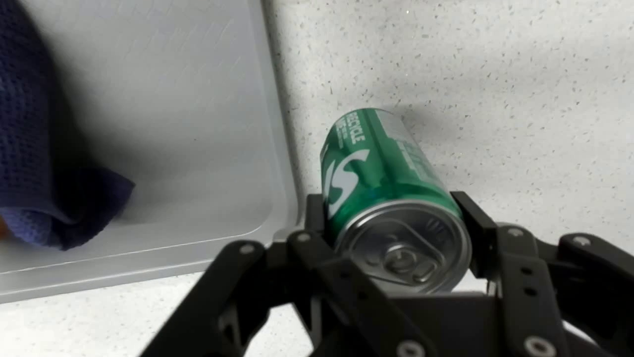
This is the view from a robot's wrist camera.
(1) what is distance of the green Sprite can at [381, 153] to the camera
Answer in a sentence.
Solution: Seen from the camera, the green Sprite can at [381, 153] lies at a depth of 6.2 inches.
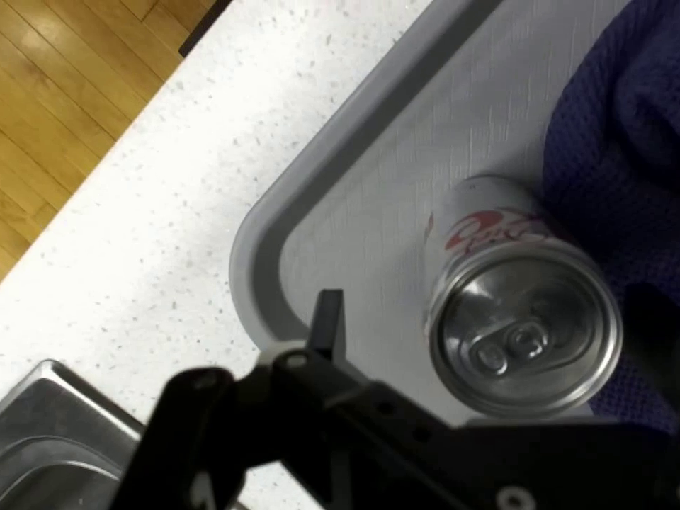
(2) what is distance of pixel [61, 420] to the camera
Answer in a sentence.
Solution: Seen from the camera, pixel [61, 420] lies at a depth of 12.5 inches.
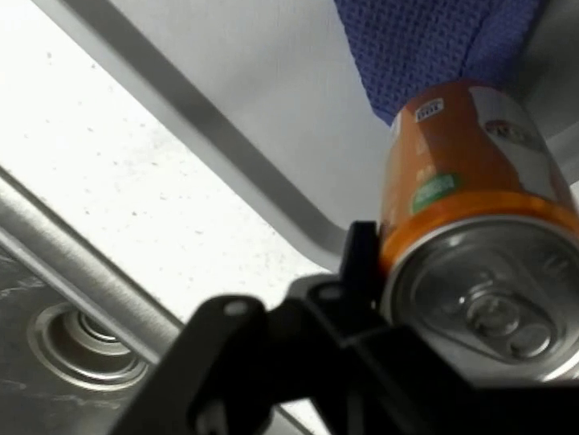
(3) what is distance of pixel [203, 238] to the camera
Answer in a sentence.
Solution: Seen from the camera, pixel [203, 238] lies at a depth of 14.0 inches.
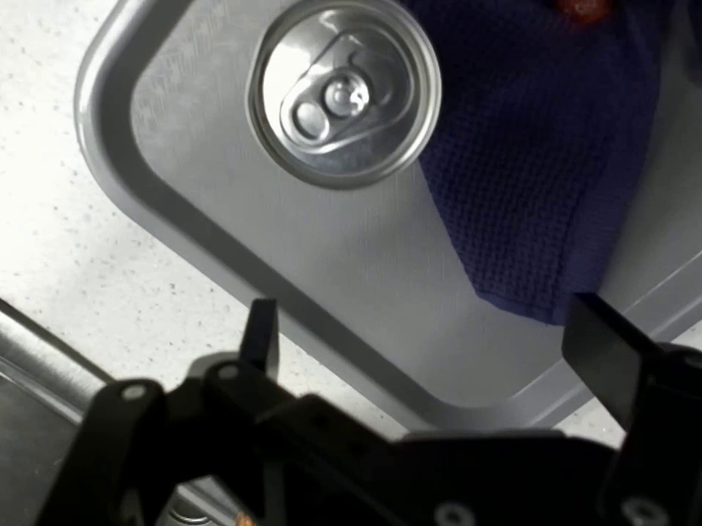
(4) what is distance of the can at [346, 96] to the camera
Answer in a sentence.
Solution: Seen from the camera, the can at [346, 96] lies at a depth of 5.8 inches.
